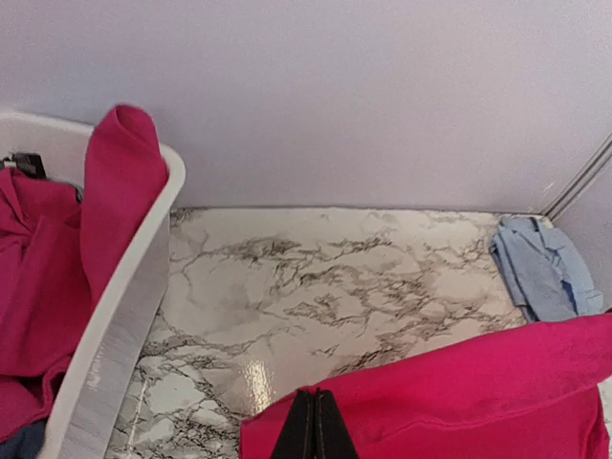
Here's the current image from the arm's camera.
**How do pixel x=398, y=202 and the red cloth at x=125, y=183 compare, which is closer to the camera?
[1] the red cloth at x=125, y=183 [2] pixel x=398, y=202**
[1] the red cloth at x=125, y=183

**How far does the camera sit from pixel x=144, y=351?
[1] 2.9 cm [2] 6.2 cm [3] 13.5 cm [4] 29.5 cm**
[4] 29.5 cm

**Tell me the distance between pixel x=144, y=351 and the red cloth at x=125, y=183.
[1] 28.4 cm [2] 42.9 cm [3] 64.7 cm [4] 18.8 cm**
[4] 18.8 cm

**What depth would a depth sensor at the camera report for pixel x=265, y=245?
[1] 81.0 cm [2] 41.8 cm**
[2] 41.8 cm

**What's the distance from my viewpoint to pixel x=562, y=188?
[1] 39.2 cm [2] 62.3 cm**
[2] 62.3 cm

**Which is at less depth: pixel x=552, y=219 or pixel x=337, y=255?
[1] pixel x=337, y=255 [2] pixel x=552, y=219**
[1] pixel x=337, y=255

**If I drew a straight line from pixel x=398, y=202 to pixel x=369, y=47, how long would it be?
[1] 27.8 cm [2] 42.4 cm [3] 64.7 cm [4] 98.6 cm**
[1] 27.8 cm

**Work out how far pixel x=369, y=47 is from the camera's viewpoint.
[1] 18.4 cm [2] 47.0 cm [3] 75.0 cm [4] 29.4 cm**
[4] 29.4 cm

